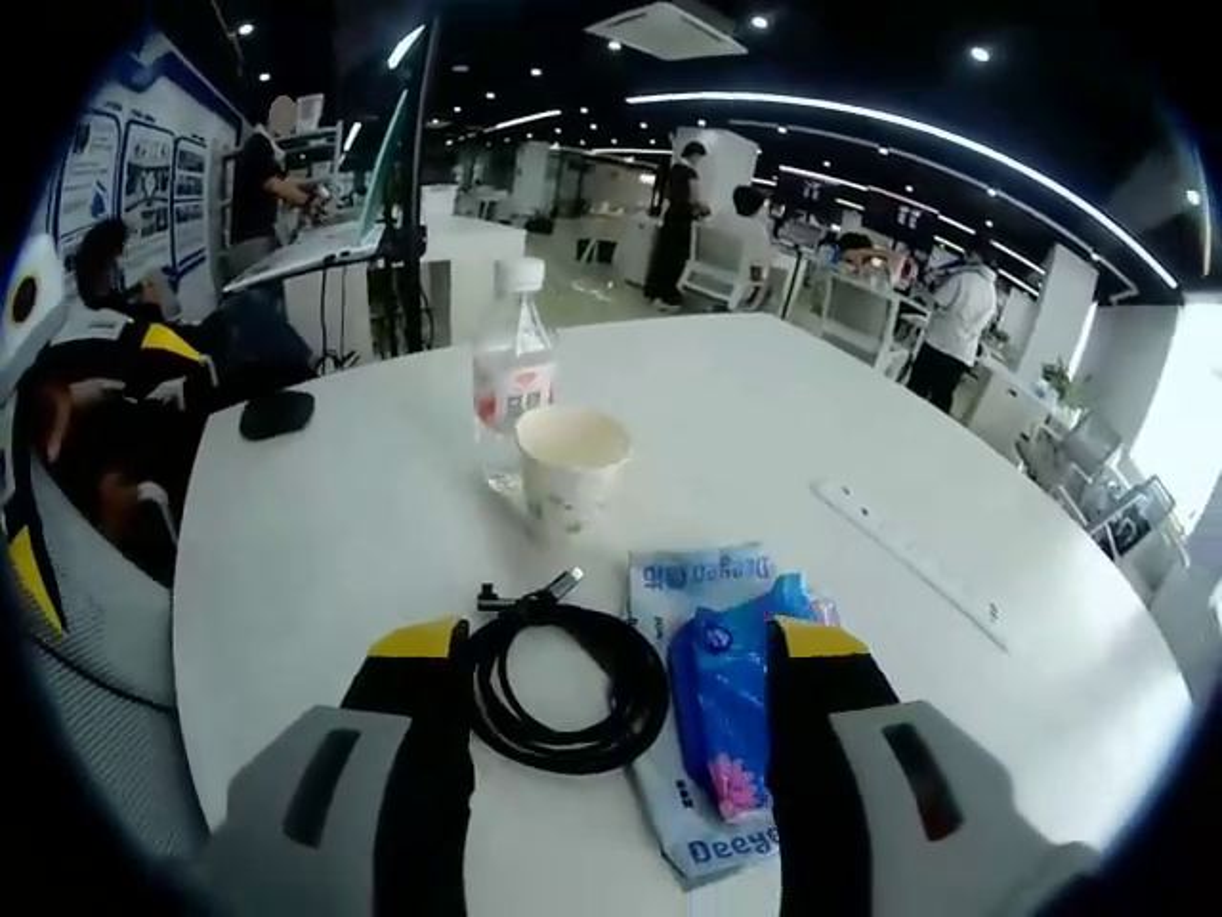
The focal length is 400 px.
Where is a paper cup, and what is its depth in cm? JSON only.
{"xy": [575, 449], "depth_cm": 25.8}
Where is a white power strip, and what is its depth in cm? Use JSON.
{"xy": [846, 501], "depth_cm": 36.9}
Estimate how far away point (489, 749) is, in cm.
15.7
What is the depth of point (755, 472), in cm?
38.7
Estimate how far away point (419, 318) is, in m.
0.731
